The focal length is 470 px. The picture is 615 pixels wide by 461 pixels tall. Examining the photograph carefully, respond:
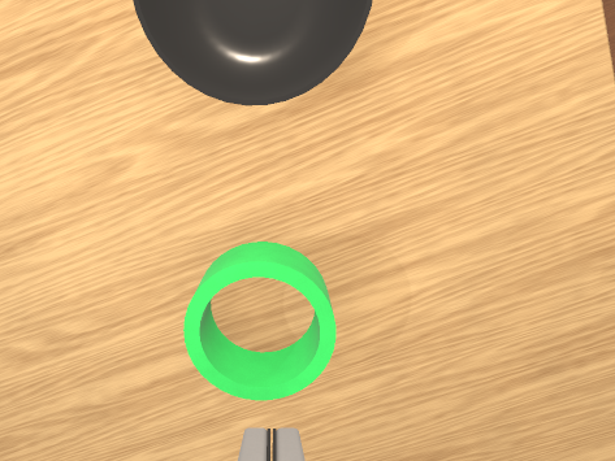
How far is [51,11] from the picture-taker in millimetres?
284

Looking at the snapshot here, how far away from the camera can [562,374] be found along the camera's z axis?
0.358 m

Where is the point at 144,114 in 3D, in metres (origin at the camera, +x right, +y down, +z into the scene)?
(-0.106, -0.074, 0.300)

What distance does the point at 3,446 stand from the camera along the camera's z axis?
350 mm

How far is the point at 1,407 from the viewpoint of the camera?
0.342 meters

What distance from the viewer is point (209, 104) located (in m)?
0.301

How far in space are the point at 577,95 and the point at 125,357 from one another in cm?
35.7

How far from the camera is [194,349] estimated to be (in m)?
0.287

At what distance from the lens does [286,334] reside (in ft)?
1.115

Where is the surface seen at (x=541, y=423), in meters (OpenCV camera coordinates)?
(0.182, 0.152, 0.368)

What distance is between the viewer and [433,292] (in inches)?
13.31

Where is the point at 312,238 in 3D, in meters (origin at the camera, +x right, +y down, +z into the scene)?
(0.003, 0.006, 0.325)

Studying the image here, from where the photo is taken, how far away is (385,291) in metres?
0.336
